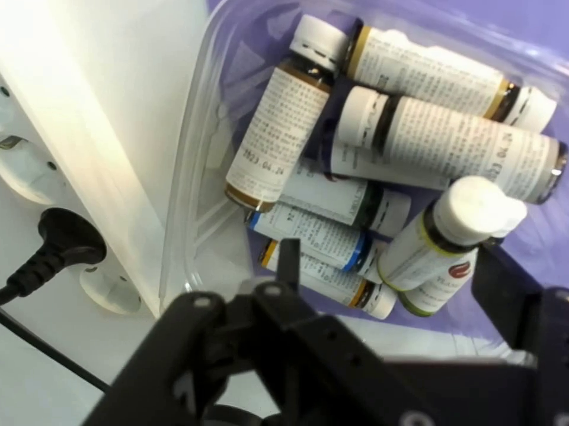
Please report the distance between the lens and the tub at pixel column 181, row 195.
The camera is separated from the tub at pixel column 181, row 195 by 25.6 cm.
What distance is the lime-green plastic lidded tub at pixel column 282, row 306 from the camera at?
I don't see the lime-green plastic lidded tub anywhere in the frame.
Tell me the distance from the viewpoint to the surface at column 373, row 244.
As far as I can tell, the surface at column 373, row 244 is 20.7 cm from the camera.
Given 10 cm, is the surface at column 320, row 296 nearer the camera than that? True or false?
False
